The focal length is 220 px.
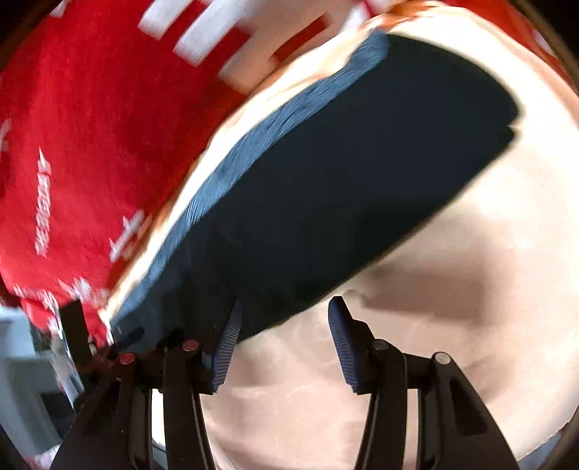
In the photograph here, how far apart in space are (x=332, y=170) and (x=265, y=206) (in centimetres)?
6.0

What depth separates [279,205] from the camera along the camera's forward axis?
16.7 centimetres

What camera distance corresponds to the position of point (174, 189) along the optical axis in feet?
0.901

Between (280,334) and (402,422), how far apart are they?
12.7cm

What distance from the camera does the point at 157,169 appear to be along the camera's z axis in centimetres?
23.1

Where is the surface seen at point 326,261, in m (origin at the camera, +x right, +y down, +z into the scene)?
(0.028, 0.010, 0.148)

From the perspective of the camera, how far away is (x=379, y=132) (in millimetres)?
126

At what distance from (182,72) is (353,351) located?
0.239m

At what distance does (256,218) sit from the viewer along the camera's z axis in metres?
0.180

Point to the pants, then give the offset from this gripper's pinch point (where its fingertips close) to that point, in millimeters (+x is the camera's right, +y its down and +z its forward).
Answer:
(344,188), offset (38, -75, 11)

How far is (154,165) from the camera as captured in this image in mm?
225

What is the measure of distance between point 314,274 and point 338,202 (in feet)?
0.170

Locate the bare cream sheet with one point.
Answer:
[452, 289]

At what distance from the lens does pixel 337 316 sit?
4.03 inches

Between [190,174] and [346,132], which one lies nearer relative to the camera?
[346,132]

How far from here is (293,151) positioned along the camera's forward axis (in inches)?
6.31

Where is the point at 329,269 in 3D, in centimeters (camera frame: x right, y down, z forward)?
(3.0, 1.5, 14.7)

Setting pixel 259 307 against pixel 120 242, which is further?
pixel 120 242

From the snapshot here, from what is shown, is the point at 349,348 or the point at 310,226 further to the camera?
the point at 310,226
